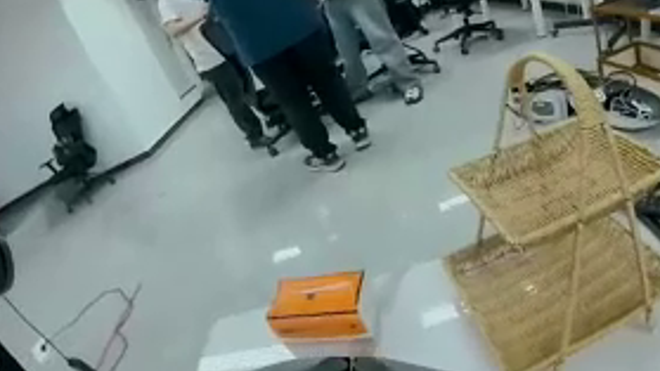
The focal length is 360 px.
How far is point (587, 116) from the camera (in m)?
0.256
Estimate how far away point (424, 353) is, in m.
0.460
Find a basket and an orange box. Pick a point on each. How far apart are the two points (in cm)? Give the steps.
Basket: pixel (571, 173), depth: about 37.5 cm
Orange box: pixel (313, 308), depth: about 50.6 cm
Offset across the image: about 36.6 cm
Depth offset = 50.6 - 37.5 = 13.1 cm
Total distance = sqrt(offset across the image^2 + depth offset^2) = sqrt(36.6^2 + 13.1^2) = 38.9 cm
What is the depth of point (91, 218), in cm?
290.2
